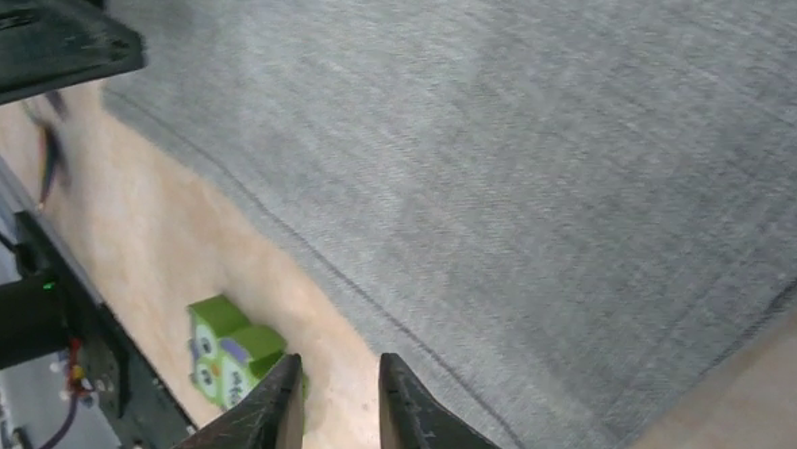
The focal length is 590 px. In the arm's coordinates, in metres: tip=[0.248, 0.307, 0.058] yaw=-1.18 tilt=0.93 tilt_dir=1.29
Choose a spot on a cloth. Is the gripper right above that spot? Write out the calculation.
Cloth: at (569, 153)
Where the gripper would land: (451, 317)
Error right in the image ≈ 0.032 m
Error up in the image ≈ 0.053 m
Image right, in the arm's axes = (cos(yaw), sin(yaw)) = (cos(-1.18), sin(-1.18)) = (0.381, -0.925)
Image up, in the arm's axes = (-sin(yaw), cos(yaw)) = (0.925, 0.381)
Move = error right × image right + error up × image up = 0.032 × (0.381, -0.925) + 0.053 × (0.925, 0.381) = (0.061, -0.009) m
Goal = tip + move = (0.248, 0.307) + (0.061, -0.009) = (0.309, 0.298) m
Distance to move = √(0.061² + (-0.009)²) = 0.062 m
Lined up (within 0.02 m)? 0.062 ≥ 0.02, so no
